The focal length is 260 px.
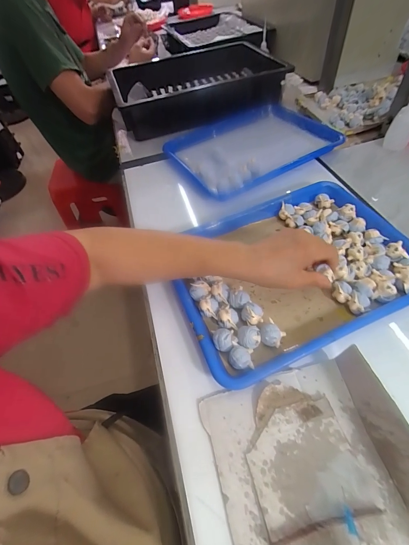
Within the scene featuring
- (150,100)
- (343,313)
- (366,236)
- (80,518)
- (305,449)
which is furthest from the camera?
(150,100)

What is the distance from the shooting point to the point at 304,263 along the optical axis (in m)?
0.306

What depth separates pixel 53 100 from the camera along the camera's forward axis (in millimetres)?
756

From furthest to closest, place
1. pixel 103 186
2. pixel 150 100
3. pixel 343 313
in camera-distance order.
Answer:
pixel 103 186, pixel 150 100, pixel 343 313

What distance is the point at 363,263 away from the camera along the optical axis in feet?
1.193

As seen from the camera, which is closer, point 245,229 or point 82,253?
point 82,253

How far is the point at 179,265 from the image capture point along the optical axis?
31.7 cm

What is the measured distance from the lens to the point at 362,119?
617mm

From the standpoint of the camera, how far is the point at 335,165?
1.802 ft

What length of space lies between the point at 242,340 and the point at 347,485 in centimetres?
16.0

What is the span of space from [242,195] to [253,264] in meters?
0.257

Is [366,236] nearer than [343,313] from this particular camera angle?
No

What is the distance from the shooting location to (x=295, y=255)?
0.302 metres

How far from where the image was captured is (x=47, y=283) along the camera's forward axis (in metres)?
0.244

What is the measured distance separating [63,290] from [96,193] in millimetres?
1097

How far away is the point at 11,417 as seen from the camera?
192 mm

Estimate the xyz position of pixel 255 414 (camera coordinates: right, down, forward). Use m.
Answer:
(0.055, 0.152, 0.281)

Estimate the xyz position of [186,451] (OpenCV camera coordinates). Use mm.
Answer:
(-19, 186, 273)

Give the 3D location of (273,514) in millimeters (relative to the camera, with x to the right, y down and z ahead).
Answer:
(61, 214, 232)

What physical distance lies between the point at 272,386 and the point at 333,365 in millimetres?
77

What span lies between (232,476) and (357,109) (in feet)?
2.551

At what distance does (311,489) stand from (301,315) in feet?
0.596

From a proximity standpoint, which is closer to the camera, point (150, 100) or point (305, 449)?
point (305, 449)
